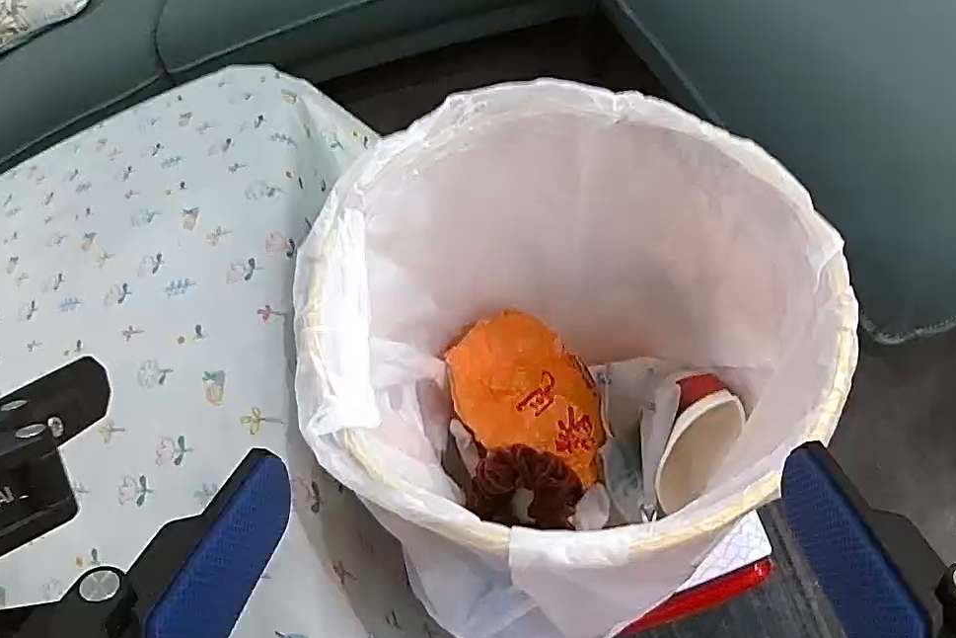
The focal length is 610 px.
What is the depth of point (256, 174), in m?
0.36
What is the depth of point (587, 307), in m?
0.43
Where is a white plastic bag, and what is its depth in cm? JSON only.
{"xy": [640, 229], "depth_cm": 38.1}
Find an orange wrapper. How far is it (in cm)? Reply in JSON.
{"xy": [520, 389], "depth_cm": 39.8}
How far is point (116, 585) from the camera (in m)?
0.06
